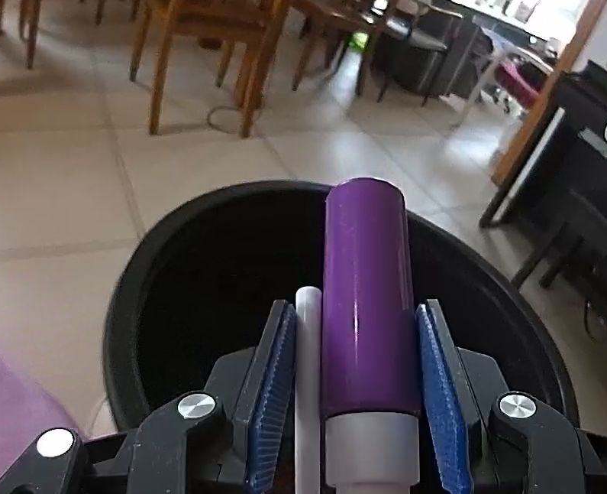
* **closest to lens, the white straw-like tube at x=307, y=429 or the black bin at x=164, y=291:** the white straw-like tube
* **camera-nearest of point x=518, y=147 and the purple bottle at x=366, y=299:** the purple bottle at x=366, y=299
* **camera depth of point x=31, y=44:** 1.79 m
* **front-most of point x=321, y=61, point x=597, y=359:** point x=597, y=359
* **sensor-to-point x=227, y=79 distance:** 2.35 m
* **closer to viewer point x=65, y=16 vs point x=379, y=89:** point x=65, y=16
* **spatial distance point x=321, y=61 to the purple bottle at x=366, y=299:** 3.18 m
